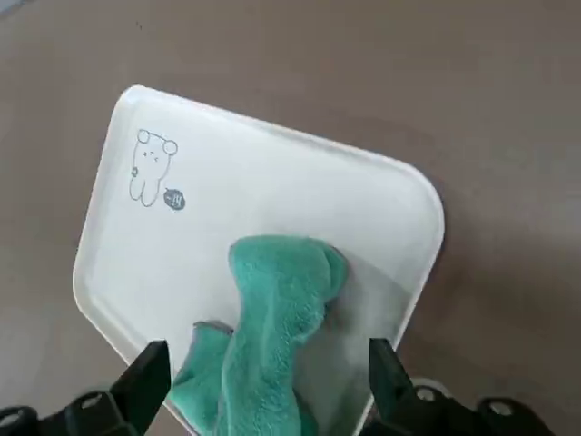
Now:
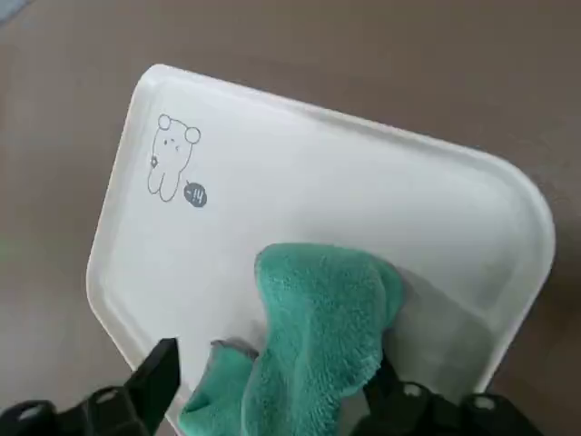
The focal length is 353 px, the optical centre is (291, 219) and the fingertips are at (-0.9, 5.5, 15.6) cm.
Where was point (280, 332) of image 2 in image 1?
[250, 308]
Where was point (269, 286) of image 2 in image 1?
[241, 271]
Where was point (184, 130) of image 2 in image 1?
[162, 143]
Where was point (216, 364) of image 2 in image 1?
[198, 343]
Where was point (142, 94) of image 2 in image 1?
[122, 112]
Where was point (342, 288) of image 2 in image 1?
[296, 265]
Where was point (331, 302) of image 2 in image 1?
[288, 276]
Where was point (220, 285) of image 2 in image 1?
[198, 275]
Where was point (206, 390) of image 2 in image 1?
[191, 365]
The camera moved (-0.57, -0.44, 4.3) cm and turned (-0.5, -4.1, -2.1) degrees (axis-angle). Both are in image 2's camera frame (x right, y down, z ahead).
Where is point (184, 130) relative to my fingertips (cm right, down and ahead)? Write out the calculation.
Same point in image 1: (162, 143)
Lens distortion: small
With the camera's turn undone = (162, 143) rotated by (0.5, 4.1, 2.1) degrees = (193, 137)
Parallax in x = 193 − 184 = 9 px, too small to triangulate
Depth ≈ 26.5 cm
Right of the camera = (x − centre x) × depth / focal length = (184 − 291) × 26.5 / 353 = -8.0 cm
Down from the camera = (y − centre y) × depth / focal length = (130 − 219) × 26.5 / 353 = -6.7 cm
Offset = (right, down, depth) − fingertips = (-8.0, -6.7, 26.5) − (-0.9, 5.5, 15.6) = (-7.1, -12.2, 10.9) cm
Would the fingertips close on that exact spot? no
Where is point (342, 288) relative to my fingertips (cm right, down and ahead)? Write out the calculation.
Same point in image 1: (296, 265)
Lens distortion: small
With the camera's turn undone = (296, 265) rotated by (0.5, 4.1, 2.1) degrees = (320, 263)
Parallax in y = 263 − 288 = -25 px
Pixels from centre = 263 − 219 = 44 px
Depth = (focal length × move down − pixels from centre × move ahead) / parallax = (353 × (-0.44) − 44 × 4.3) / (-25) = (-155.32 − 189.2) / (-25) = -344.52 / (-25) = 13.8 cm
Right of the camera = (x − centre x) × depth / focal length = (342 − 291) × 13.8 / 353 = 2.0 cm
Down from the camera = (y − centre y) × depth / focal length = (288 − 219) × 13.8 / 353 = 2.7 cm
Offset = (right, down, depth) − fingertips = (2.0, 2.7, 13.8) − (-0.9, 5.5, 15.6) = (2.9, -2.8, -1.8) cm
Would the fingertips close on that exact spot? no
